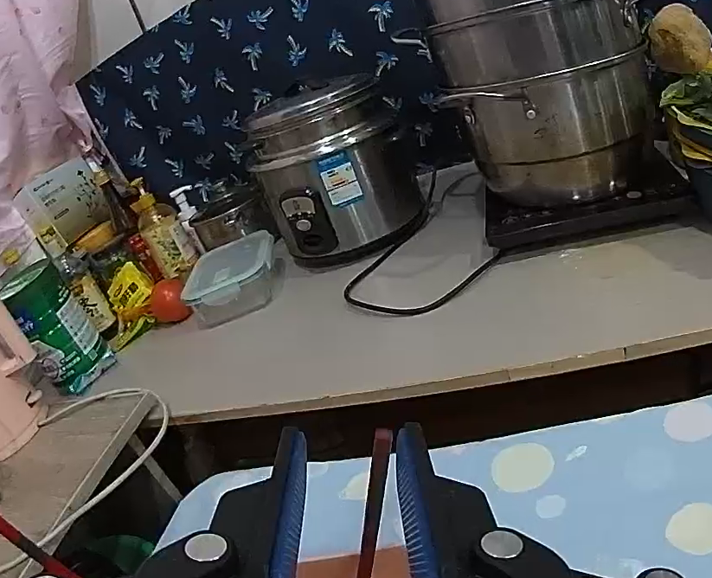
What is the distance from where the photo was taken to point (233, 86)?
1.022 metres

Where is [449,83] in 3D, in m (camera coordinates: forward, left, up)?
(0.641, -0.119, 0.262)

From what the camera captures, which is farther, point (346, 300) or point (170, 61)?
point (170, 61)

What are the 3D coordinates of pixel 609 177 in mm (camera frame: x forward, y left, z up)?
(600, -311, 139)

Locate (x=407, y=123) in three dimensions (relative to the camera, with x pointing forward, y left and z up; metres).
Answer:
(1.010, -0.101, 0.323)

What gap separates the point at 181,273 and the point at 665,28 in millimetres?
941

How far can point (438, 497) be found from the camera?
0.294 feet

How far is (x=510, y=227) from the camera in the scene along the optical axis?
64.9 cm

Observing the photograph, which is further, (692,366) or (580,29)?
(692,366)

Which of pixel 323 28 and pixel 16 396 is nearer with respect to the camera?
pixel 16 396

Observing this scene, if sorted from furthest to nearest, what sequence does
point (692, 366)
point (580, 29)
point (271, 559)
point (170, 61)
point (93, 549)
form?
point (170, 61)
point (93, 549)
point (692, 366)
point (580, 29)
point (271, 559)

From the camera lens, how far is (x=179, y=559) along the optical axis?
7.0 cm

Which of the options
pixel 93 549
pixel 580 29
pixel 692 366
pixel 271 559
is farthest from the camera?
pixel 93 549

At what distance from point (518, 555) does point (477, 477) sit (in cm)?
38.8

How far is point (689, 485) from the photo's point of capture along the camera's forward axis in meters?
0.328

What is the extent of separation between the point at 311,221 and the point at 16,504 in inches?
22.32

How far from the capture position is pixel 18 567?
0.414 meters

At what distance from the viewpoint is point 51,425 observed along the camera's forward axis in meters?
0.669

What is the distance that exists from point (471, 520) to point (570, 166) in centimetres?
59.2

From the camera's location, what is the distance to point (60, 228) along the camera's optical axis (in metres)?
1.004

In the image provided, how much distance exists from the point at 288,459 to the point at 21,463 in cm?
70.0

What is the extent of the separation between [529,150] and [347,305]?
0.311m

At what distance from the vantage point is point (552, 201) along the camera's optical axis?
634mm
